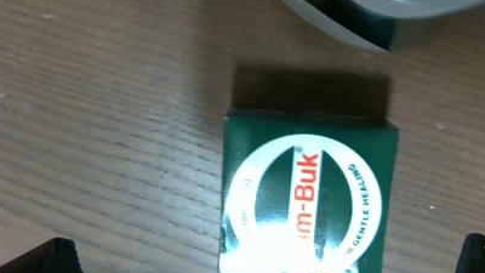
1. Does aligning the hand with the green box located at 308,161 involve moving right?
yes
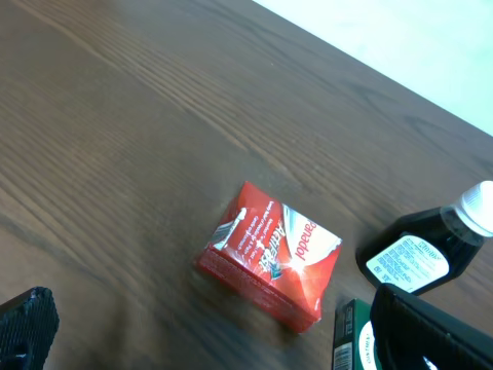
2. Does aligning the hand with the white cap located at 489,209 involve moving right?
yes
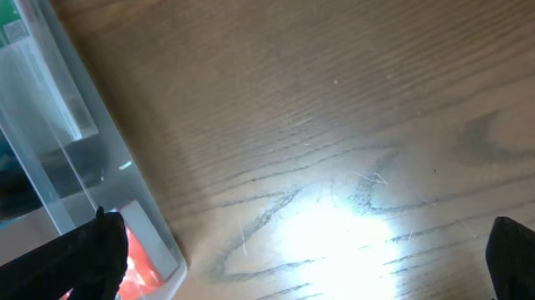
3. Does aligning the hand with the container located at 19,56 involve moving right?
no
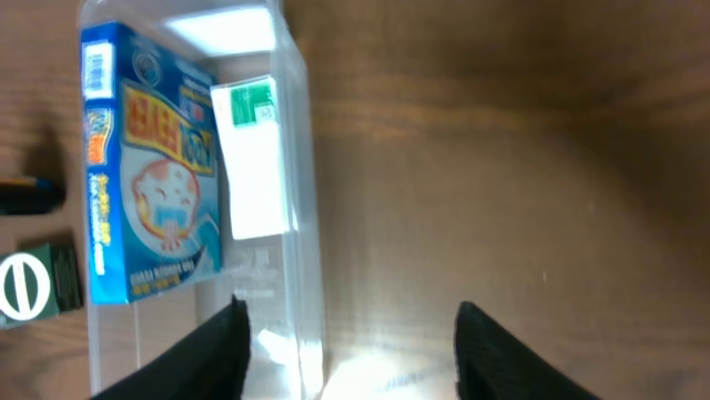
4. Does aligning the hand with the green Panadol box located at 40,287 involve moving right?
no
